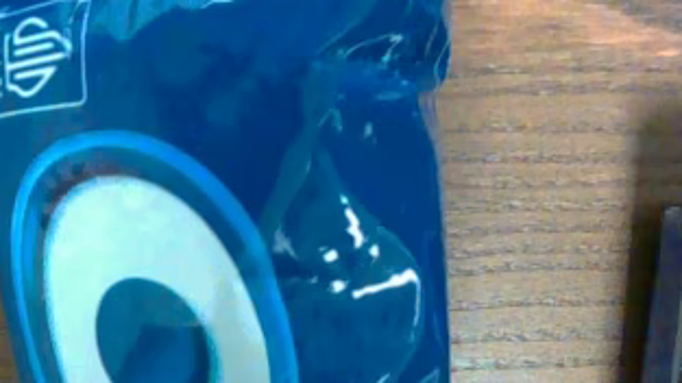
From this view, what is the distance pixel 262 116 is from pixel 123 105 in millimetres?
12

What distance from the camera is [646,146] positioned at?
0.351ft

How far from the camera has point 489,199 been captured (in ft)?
0.34

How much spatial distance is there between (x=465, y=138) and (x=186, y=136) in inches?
1.97

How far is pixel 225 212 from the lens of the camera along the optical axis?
0.06m

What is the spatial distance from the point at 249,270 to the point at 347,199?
1.1 centimetres

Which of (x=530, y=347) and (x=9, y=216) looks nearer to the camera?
(x=9, y=216)

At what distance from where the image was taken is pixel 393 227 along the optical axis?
0.07 m

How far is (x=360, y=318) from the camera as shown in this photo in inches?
2.53

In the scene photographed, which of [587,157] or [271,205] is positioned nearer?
[271,205]

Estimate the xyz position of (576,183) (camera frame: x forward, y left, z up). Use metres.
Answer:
(0.106, -0.032, 0.001)

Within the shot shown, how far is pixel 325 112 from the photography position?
6.3cm

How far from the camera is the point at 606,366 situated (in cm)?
11.2

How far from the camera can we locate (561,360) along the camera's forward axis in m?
0.11

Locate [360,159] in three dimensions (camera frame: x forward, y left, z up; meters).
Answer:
(0.064, -0.001, 0.003)

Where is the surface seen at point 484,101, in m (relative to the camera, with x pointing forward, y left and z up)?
(0.101, -0.019, 0.012)

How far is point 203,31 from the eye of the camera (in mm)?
61

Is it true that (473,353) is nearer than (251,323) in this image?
No

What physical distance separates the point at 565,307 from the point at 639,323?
1.2 cm

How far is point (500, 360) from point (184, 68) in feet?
0.23
